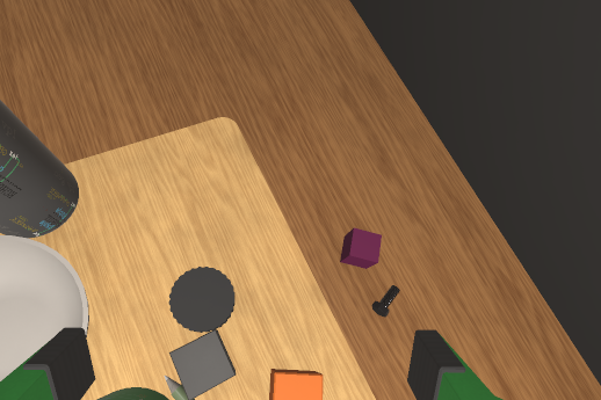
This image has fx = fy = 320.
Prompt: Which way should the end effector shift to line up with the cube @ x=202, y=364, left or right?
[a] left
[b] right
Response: [a]

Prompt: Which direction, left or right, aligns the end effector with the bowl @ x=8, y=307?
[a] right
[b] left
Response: [b]

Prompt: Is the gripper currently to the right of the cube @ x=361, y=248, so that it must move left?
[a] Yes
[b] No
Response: [b]

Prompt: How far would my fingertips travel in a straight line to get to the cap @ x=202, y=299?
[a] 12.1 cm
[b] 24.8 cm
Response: [a]

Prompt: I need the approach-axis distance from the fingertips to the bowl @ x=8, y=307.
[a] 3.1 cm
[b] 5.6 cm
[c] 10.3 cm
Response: [c]

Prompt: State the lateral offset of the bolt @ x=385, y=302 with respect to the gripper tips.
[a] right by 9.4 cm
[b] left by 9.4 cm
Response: [a]

